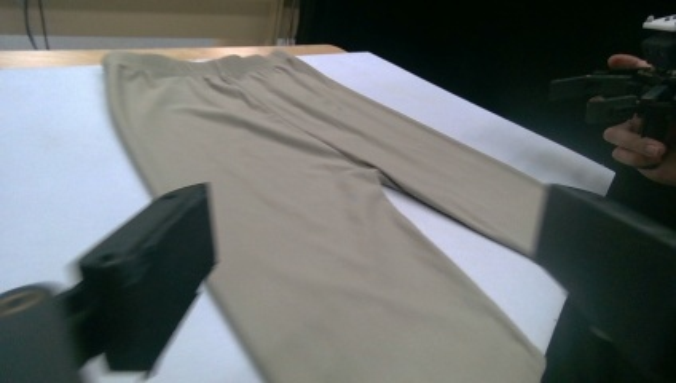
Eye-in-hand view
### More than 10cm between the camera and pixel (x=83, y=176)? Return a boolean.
True

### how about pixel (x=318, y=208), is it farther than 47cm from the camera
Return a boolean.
False

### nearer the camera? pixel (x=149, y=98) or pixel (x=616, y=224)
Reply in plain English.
Of pixel (x=149, y=98) and pixel (x=616, y=224), the lower depth value goes to pixel (x=616, y=224).

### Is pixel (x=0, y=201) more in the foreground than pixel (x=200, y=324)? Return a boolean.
False

